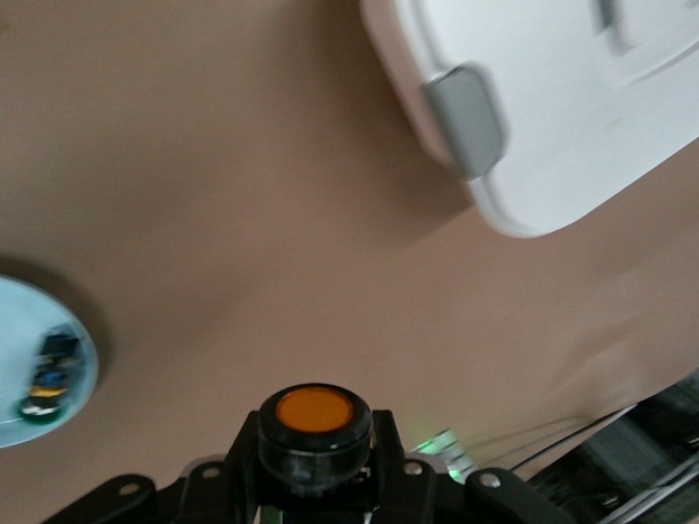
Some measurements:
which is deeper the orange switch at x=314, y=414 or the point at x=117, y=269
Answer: point at x=117, y=269
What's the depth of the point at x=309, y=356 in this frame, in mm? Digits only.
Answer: 485
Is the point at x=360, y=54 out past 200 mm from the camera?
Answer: Yes.
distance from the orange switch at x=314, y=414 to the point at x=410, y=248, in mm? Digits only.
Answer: 350
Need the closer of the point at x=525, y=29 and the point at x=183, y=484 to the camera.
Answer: point at x=183, y=484
